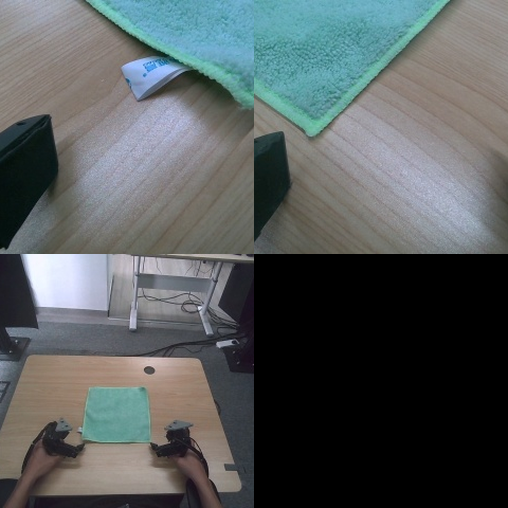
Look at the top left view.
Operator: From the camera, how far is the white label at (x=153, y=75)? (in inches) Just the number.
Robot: 4.2
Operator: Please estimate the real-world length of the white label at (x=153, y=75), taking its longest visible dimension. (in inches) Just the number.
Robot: 1.0
